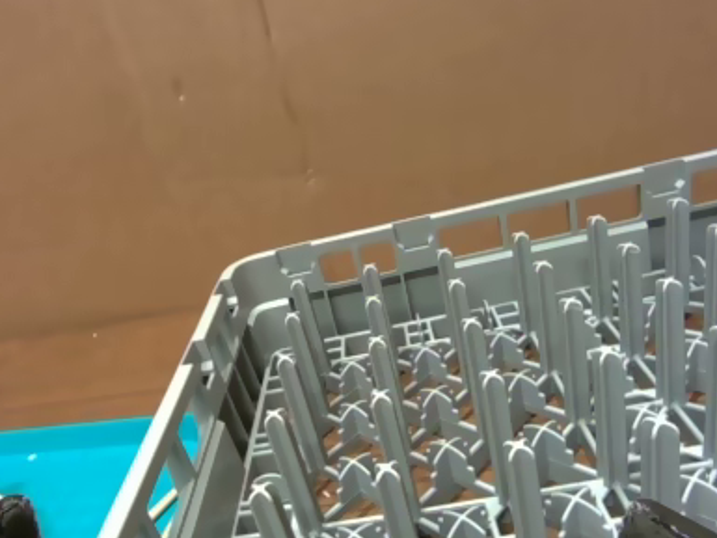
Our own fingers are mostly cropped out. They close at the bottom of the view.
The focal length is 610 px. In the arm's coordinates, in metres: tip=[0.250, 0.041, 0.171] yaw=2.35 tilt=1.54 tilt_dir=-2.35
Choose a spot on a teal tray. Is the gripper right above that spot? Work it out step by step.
Teal tray: pixel (60, 466)
Going straight down, the gripper lands: below the image
Offset right in the image ≈ -0.258 m
Offset up in the image ≈ 0.285 m
Image right, in the arm's axes = (cos(yaw), sin(yaw)) = (cos(2.35), sin(2.35)) = (-0.703, 0.711)
Image up, in the arm's axes = (-sin(yaw), cos(yaw)) = (-0.711, -0.703)
Move = offset right × image right + offset up × image up = -0.258 × (-0.703, 0.711) + 0.285 × (-0.711, -0.703) = (-0.021, -0.384) m
Goal = tip + move = (0.250, 0.041) + (-0.021, -0.384) = (0.229, -0.343) m
Length of the move = √((-0.021)² + (-0.384)²) = 0.385 m
Lined up (within 0.02 m)? 0.385 ≥ 0.02, so no
